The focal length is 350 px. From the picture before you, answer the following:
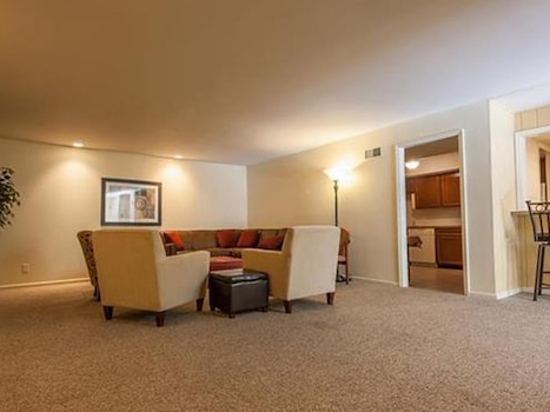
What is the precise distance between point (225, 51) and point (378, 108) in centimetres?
224

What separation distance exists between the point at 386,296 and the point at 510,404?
254 centimetres

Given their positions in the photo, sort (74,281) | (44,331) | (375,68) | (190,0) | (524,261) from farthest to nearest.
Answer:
(74,281)
(524,261)
(375,68)
(44,331)
(190,0)

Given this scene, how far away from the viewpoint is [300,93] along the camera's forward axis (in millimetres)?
3813

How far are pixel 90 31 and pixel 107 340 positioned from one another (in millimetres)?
2299

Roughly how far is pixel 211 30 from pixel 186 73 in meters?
0.79

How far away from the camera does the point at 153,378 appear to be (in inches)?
73.9

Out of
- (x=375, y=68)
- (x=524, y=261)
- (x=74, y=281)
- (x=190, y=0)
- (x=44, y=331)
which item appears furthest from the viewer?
(x=74, y=281)

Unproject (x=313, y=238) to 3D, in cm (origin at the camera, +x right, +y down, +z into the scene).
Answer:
(38, 33, 350)

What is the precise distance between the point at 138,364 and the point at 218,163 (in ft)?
18.8

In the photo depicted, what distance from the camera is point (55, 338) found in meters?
2.59

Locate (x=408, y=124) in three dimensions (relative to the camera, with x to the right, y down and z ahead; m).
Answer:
(1.80, -1.11, 4.86)

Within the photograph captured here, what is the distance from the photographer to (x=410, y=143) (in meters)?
4.83

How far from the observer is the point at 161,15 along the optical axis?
7.79ft

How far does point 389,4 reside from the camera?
92.3 inches

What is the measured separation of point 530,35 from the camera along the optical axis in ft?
9.25

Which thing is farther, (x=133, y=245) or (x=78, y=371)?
(x=133, y=245)

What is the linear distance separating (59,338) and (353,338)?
7.45 ft

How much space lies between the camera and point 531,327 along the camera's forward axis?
9.36 feet

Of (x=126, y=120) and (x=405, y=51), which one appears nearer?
(x=405, y=51)

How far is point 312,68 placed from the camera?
3241 millimetres

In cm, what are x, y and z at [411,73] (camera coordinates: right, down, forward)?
(129, -125, 341)

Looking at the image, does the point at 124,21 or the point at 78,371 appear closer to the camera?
the point at 78,371
